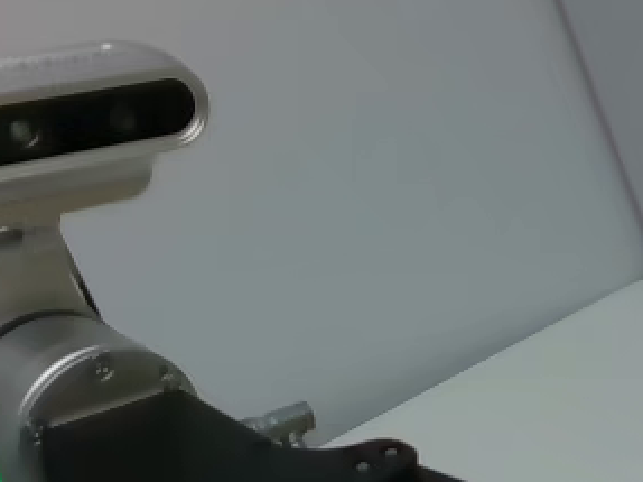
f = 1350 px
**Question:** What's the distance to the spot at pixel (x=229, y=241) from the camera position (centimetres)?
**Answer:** Somewhere near 88.0 centimetres.

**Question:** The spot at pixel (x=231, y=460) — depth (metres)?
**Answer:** I'd estimate 0.333 metres.

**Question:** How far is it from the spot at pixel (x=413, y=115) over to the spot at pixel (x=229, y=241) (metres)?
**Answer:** That's roughly 0.146 metres.

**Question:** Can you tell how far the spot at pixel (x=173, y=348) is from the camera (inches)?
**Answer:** That's 34.7 inches.

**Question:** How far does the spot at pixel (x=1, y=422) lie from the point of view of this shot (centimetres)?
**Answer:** The camera is 38.1 centimetres from the spot at pixel (x=1, y=422).

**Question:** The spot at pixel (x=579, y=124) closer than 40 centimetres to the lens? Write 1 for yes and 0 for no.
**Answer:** 0

